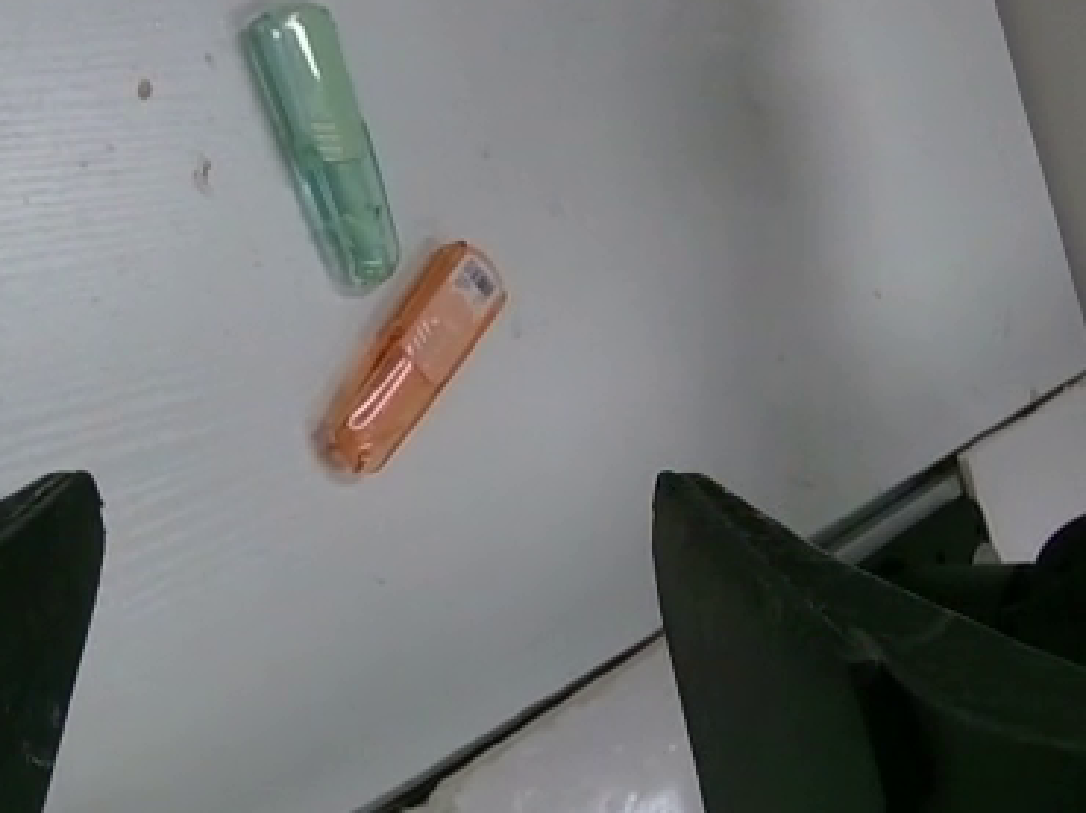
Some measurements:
1. how wide would u say the translucent green tube at <297, 60> is
(Unit: meters)
0.025 m
2. Could you estimate how far the translucent green tube at <297, 60> is from the camera? (Unit: meters)
0.334 m
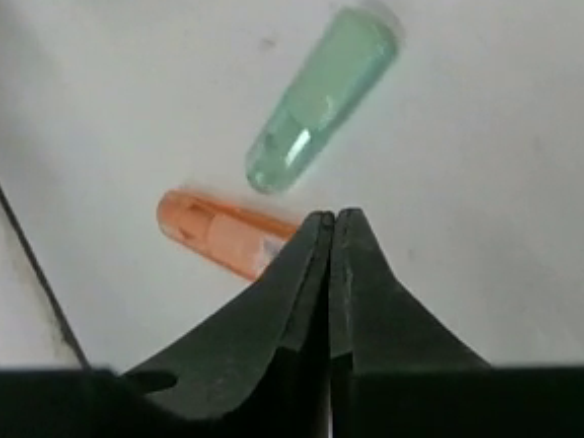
3. Could you estimate how far the translucent green tube at <353, 53> is from the camera? (Unit: meters)
0.302 m
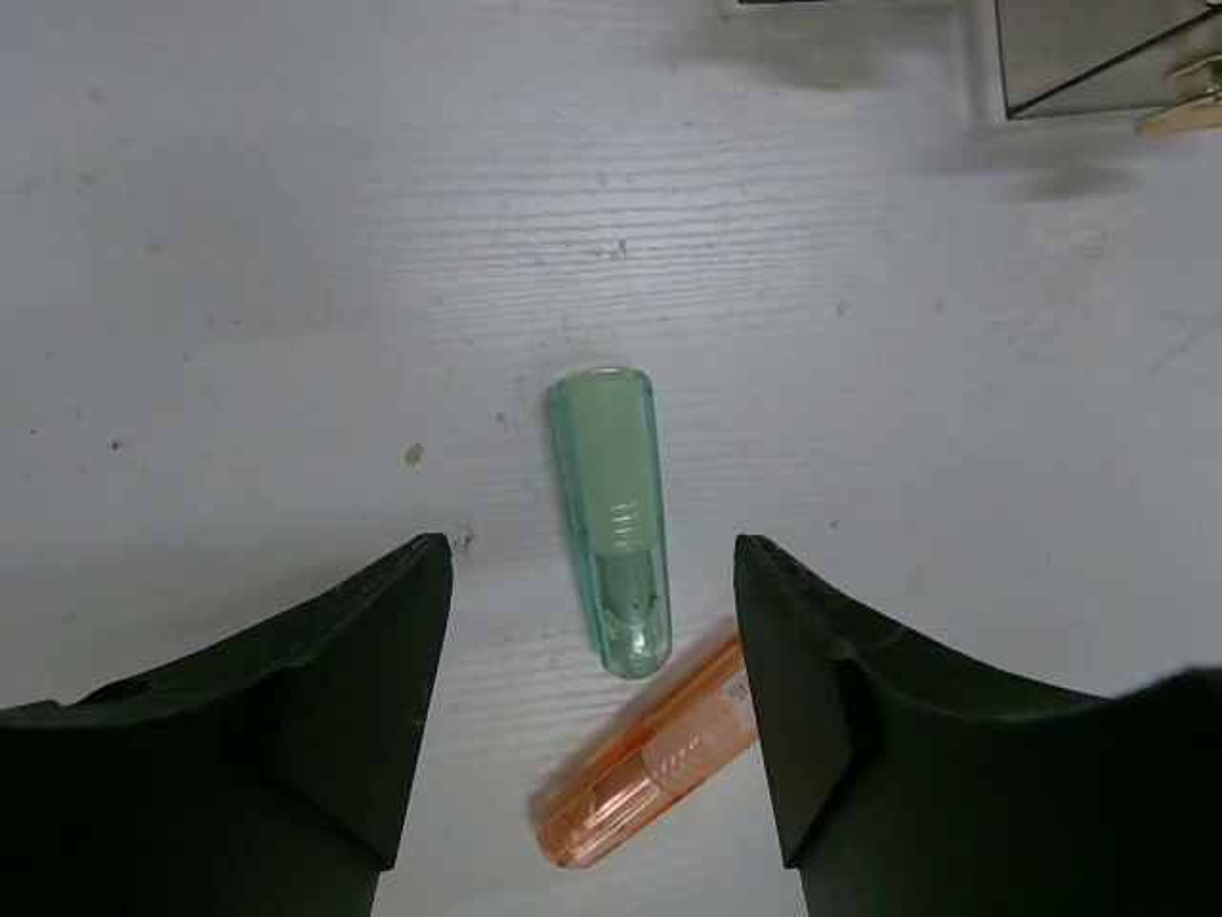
4. Could you estimate how far the translucent green tube at <600, 405> is from the camera? (Unit: meters)
0.196 m
